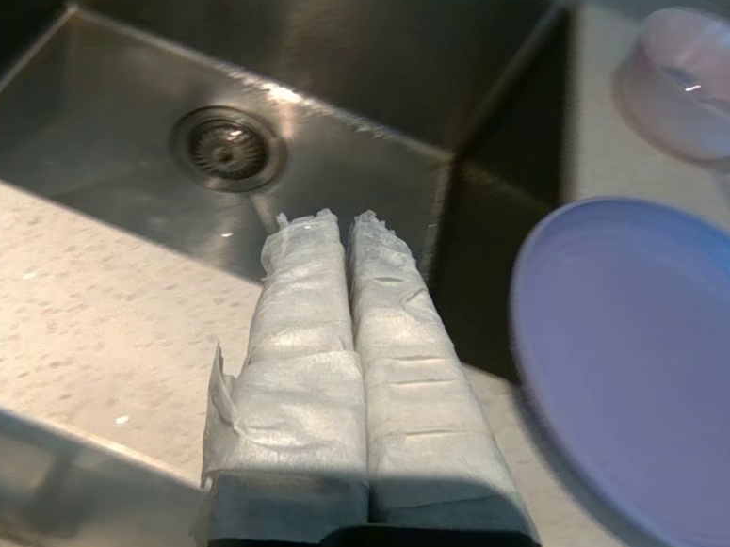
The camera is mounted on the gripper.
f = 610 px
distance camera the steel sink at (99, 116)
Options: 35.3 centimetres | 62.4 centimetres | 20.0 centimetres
62.4 centimetres

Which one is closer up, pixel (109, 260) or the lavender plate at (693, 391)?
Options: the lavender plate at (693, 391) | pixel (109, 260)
pixel (109, 260)

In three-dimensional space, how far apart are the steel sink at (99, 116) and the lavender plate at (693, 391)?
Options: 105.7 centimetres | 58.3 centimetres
58.3 centimetres

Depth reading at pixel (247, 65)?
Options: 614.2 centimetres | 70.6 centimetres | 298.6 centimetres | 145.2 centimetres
70.6 centimetres

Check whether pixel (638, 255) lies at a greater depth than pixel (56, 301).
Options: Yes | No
Yes

